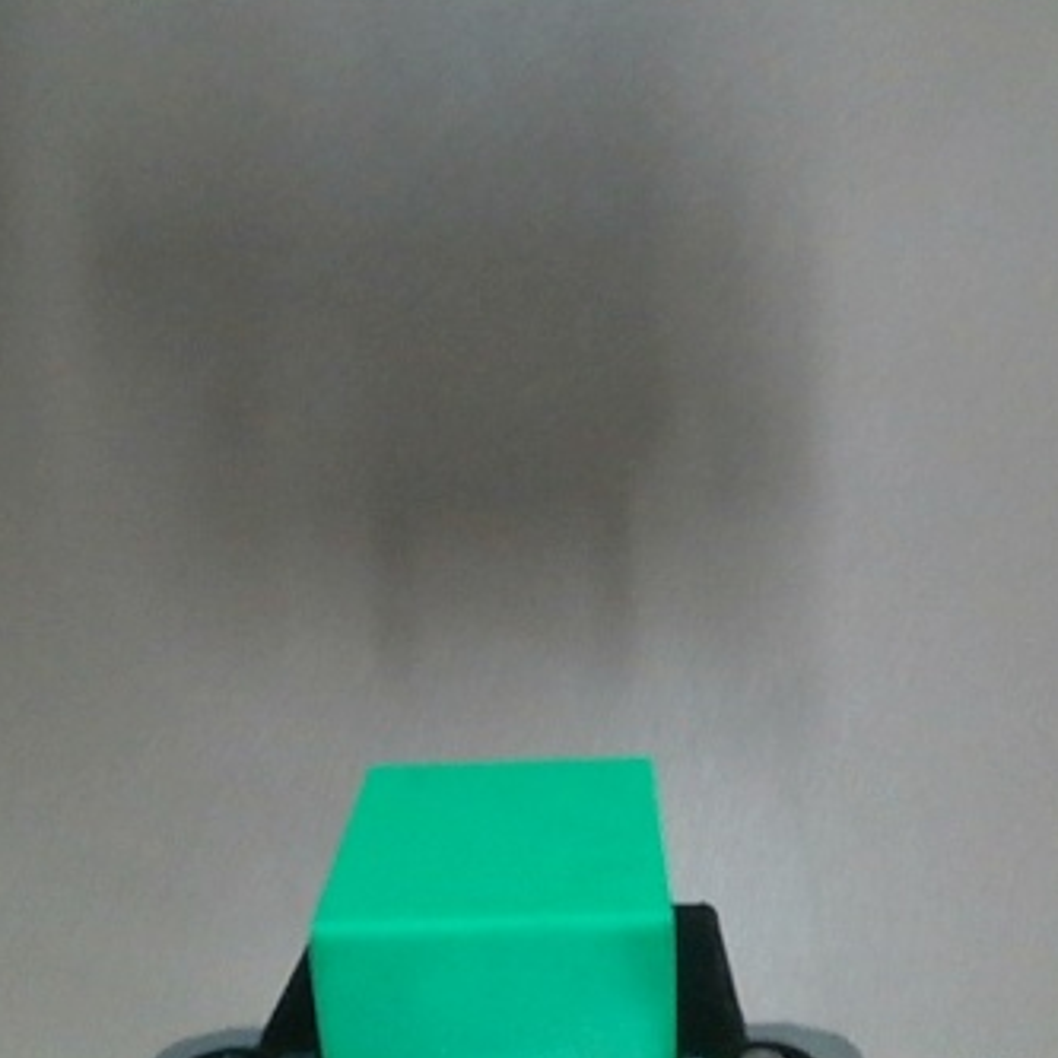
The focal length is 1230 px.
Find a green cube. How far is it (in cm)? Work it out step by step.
Position in the image: (500, 986)
Opposite edges: (313, 996), (675, 985)
Apparent size = √((675 - 313)² + (996 - 985)²) = 362 px
True size ≈ 3.6 cm
Depth = focal length · true size / apparent size = 1230 · 3.6 / 362 = 12.2 cm
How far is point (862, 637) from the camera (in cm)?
25.3
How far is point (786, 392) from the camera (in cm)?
25.0
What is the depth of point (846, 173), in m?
0.249
